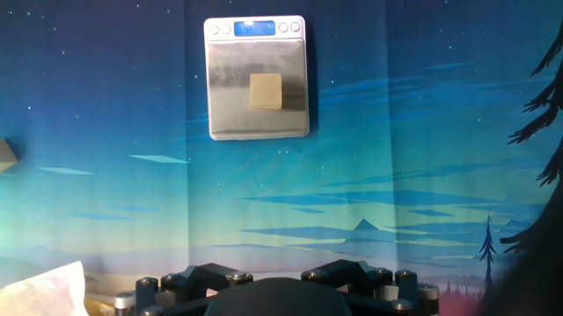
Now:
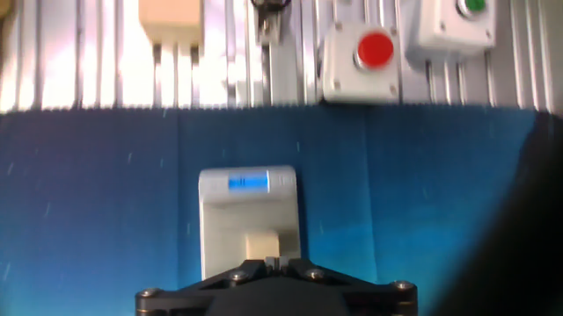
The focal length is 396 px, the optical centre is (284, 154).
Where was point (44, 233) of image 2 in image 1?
[60, 77]
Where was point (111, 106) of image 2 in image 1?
out of view
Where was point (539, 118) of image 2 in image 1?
out of view
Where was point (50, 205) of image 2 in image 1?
[65, 50]
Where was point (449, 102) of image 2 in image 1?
out of view
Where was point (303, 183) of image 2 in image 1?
[313, 32]
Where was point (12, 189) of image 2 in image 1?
[31, 34]
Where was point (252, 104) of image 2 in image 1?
out of view
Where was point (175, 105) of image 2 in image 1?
out of view
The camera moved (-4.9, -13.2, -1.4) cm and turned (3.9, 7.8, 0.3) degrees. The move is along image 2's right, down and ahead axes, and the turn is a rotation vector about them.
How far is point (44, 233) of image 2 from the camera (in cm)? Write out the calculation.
Match in image 1: (60, 77)
Lens distortion: small
Corrected for the turn = (60, 77) rotated by (-3.9, -7.8, -0.3) degrees = (-15, 100)
Disparity in y = 100 - 233 = -133 px
Pixels from centre = 100 - 154 = -54 px
Depth = (focal length · move down - pixels from centre · move ahead) / disparity = (396 · (-13.2) - (-54) · (-1.4)) / (-133) = (-5227.2 - 75.6) / (-133) = -5302.8 / (-133) = 39.9 cm
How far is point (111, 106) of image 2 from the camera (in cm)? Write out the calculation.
Match in image 1: out of view, so can't triangulate
Depth ≈ 42.2 cm
